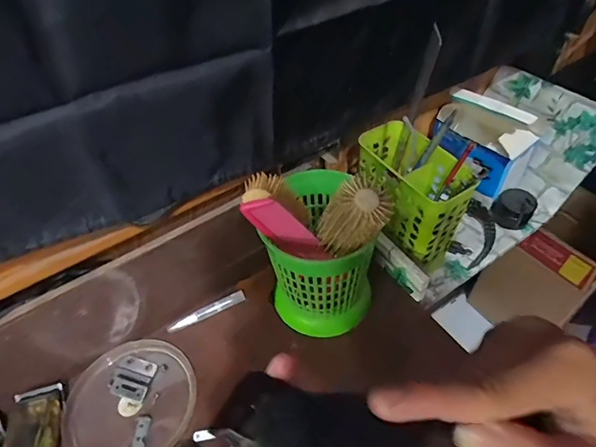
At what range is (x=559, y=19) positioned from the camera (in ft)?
1.905

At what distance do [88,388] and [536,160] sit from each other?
69.1 centimetres

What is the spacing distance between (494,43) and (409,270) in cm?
47.4

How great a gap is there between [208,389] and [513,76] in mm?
635

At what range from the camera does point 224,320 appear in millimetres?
483

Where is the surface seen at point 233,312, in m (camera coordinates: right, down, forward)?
(-0.079, 0.109, 0.493)

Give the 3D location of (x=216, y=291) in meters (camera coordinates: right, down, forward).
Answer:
(-0.102, 0.086, 0.511)

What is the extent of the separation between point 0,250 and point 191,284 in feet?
0.709

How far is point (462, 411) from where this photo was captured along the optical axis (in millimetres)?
151

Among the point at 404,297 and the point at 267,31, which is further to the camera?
the point at 404,297

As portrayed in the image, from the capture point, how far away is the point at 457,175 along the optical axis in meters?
0.479

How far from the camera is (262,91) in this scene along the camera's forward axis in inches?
12.78

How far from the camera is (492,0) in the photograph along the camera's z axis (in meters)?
0.564

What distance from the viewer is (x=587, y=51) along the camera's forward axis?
83.2 centimetres

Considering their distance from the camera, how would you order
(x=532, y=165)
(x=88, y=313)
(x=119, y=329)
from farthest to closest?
(x=532, y=165)
(x=119, y=329)
(x=88, y=313)

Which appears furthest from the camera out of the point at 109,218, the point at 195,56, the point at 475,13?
the point at 475,13

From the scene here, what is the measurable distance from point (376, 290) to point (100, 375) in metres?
0.335

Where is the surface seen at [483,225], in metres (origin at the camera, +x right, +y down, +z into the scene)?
(0.274, 0.002, 0.598)

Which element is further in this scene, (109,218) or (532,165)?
(532,165)

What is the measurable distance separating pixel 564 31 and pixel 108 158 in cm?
69.2

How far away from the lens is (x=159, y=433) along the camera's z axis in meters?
0.411

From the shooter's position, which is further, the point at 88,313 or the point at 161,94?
the point at 88,313

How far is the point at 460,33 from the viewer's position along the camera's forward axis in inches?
24.32
